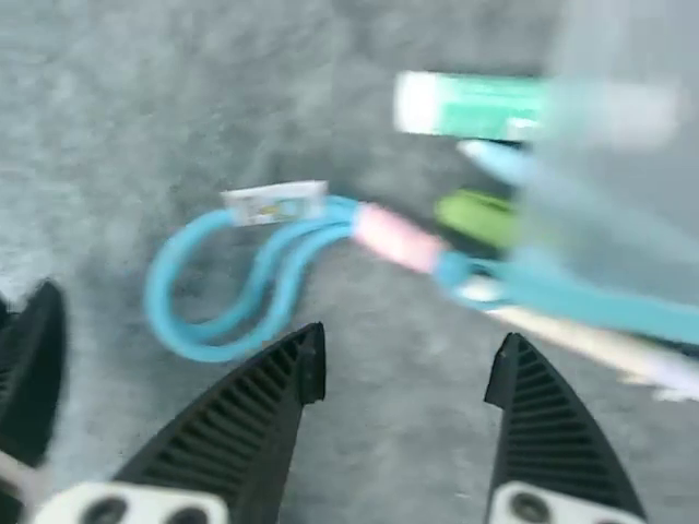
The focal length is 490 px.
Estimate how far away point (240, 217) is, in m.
0.193
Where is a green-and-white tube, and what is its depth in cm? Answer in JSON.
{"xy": [470, 104], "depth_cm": 16.7}
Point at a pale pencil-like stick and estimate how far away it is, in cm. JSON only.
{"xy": [590, 338], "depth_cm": 17.0}
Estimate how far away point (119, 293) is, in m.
0.212
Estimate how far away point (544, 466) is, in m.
0.085
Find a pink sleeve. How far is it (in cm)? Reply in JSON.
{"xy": [394, 237], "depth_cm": 17.7}
